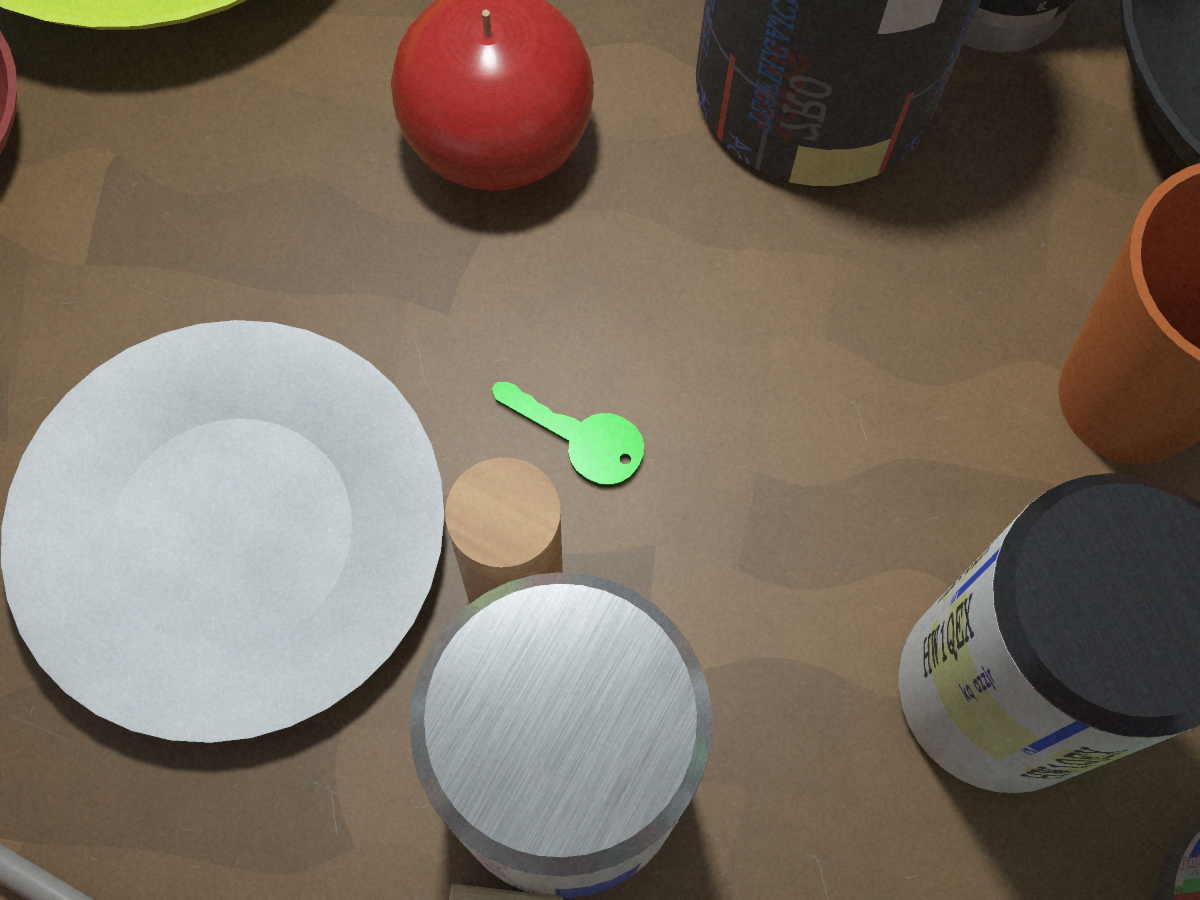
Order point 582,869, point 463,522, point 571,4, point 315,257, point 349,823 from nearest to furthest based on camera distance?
point 582,869 < point 463,522 < point 349,823 < point 315,257 < point 571,4

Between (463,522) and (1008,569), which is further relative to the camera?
(463,522)

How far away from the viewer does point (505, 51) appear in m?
0.472

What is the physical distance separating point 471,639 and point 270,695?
0.392ft

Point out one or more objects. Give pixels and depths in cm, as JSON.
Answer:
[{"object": "key", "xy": [584, 438], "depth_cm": 49.1}, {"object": "cylinder", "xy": [503, 524], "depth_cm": 39.1}]

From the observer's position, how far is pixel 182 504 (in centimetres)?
48.0

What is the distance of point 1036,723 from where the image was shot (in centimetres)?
36.6

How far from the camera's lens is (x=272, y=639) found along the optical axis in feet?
1.526

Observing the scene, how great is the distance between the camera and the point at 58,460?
0.475 metres

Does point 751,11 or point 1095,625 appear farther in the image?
point 751,11

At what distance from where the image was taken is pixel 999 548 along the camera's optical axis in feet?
1.187

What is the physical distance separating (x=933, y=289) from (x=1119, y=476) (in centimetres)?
16.3

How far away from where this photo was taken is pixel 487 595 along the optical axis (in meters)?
0.366

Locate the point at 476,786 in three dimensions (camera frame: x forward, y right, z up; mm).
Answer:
(347, -29, -80)

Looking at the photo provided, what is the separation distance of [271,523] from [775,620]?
168 millimetres

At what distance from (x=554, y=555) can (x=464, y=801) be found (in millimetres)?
84

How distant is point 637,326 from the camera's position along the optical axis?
0.509 m

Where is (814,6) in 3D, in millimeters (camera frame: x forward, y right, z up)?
(431, 63, 131)
